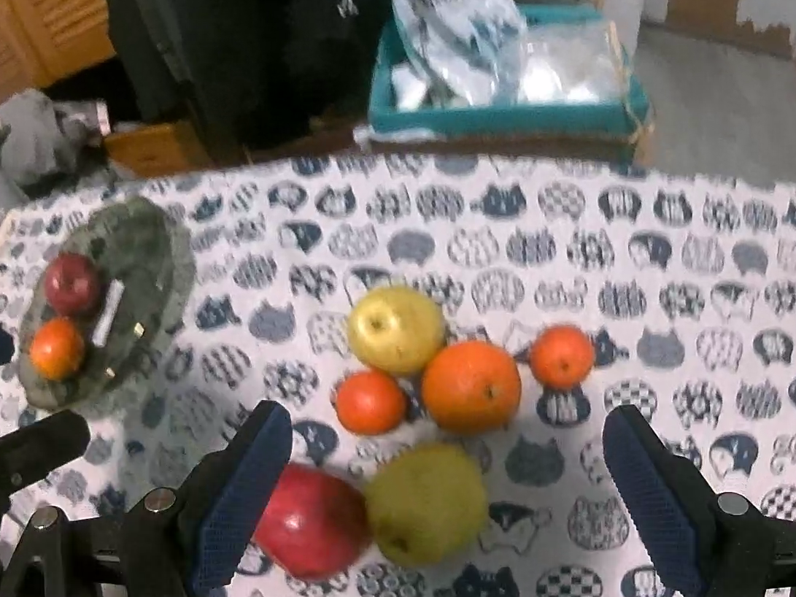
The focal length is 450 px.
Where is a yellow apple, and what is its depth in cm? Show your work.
Location: (395, 330)
Endpoints: (359, 299), (430, 360)
Apparent size = √((430 - 359)² + (360 - 299)²) = 94 px
Physical size ≈ 5.8 cm
Depth = focal length · physical size / apparent size = 450 · 5.8 / 94 = 27.8 cm
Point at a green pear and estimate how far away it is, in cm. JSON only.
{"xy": [426, 501], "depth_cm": 21.4}
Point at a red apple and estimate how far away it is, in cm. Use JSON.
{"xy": [314, 521], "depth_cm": 20.6}
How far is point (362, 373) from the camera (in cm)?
28.6
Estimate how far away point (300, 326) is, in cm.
34.1
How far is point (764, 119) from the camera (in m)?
1.024
